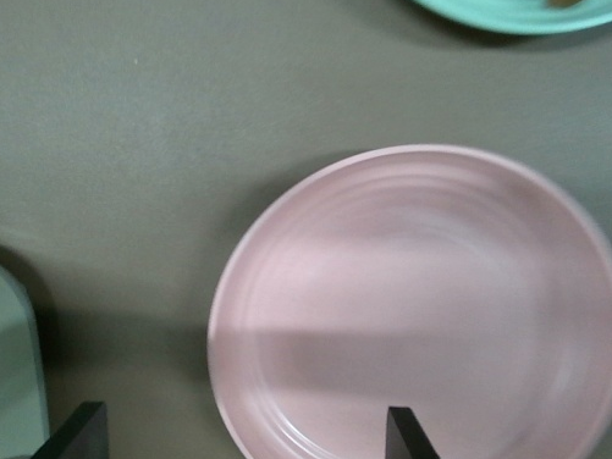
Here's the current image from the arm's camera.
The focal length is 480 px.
Question: What's the camera depth reading for the pink plate at (422, 335)?
Answer: 24.7 cm

Question: Estimate depth: point (191, 112).
Answer: 23.1 cm

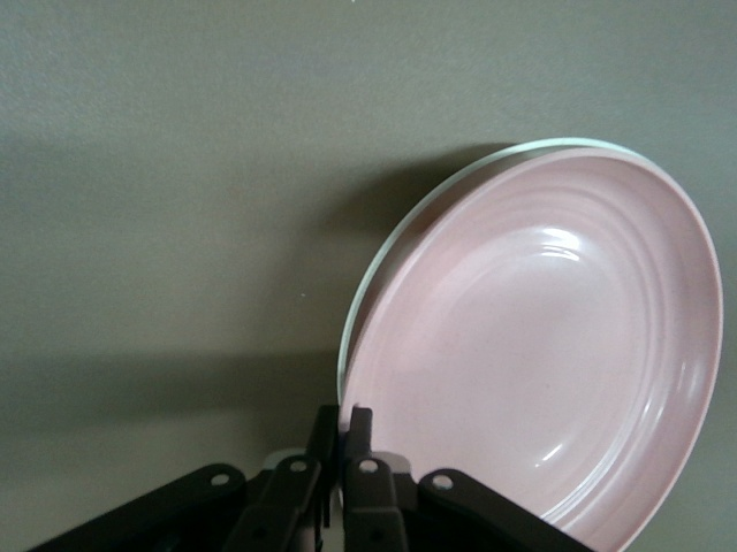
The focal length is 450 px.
Question: What's the camera depth reading for point (165, 224)?
Answer: 16.9 cm

Question: Estimate depth: the pink plate at (541, 345).
Answer: 19.4 cm

